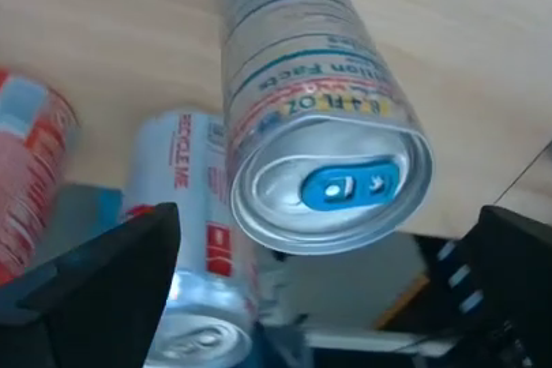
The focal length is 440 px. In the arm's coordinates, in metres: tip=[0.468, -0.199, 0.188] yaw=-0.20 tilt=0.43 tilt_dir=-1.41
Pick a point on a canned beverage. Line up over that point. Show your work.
Canned beverage: at (330, 150)
Spot straight below the gripper: (325, 204)
Offset right in the image: about 0.001 m
Offset up in the image: about 0.017 m
Image right, in the arm's axes = (cos(yaw), sin(yaw)) = (cos(-0.20), sin(-0.20)) = (0.980, -0.199)
Image up, in the arm's axes = (-sin(yaw), cos(yaw)) = (0.199, 0.980)
Move = offset right * image right + offset up * image up = 0.001 * (0.980, -0.199) + 0.017 * (0.199, 0.980) = (0.004, 0.016) m
New position = tip + move = (0.468, -0.199) + (0.004, 0.016) = (0.472, -0.183) m
Length of the move = sqrt(0.004^2 + 0.016^2) = 0.016 m
Lined up to begin with (within 0.02 m)? 0.016 < 0.02, so yes
